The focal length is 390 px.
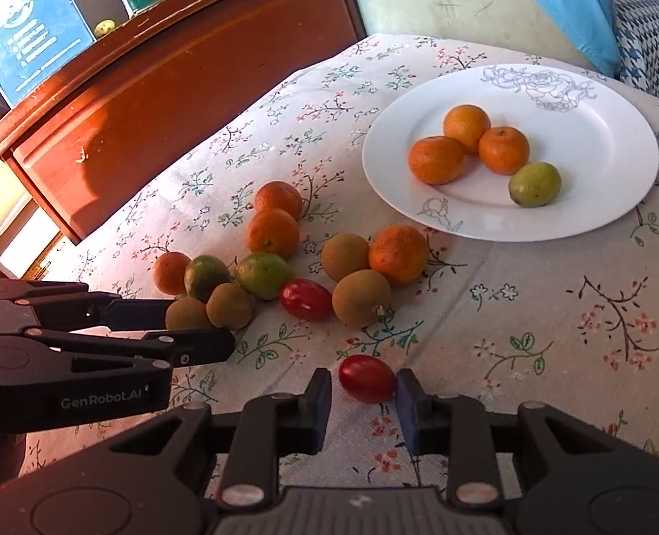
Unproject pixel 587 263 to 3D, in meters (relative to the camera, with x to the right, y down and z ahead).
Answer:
(0.130, -0.003, 0.171)

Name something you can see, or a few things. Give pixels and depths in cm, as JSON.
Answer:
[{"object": "white plate", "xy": [605, 140], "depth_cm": 20.8}, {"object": "small red tomato", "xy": [368, 378], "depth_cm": 14.5}, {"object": "wooden cabinet", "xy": [178, 87], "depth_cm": 38.3}]

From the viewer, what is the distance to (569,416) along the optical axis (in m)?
0.07

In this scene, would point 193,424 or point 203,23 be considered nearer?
point 193,424

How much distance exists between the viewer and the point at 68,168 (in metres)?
0.35

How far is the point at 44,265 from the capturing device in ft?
1.60

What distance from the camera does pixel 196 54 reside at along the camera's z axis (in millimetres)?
373

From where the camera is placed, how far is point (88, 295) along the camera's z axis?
0.20 m

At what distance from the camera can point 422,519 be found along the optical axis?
0.05 meters

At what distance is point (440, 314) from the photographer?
0.18m

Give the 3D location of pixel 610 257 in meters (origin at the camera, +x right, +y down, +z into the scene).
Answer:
(0.143, -0.007, 0.168)

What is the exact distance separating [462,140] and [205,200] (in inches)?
8.57

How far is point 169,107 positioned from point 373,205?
28.3 centimetres

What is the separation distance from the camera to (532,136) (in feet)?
0.78

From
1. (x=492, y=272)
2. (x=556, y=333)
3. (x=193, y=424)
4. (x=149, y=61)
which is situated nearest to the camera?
(x=193, y=424)

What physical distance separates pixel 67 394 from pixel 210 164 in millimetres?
308

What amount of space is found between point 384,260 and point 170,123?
1.089ft

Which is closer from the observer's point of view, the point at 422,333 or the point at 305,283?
the point at 422,333
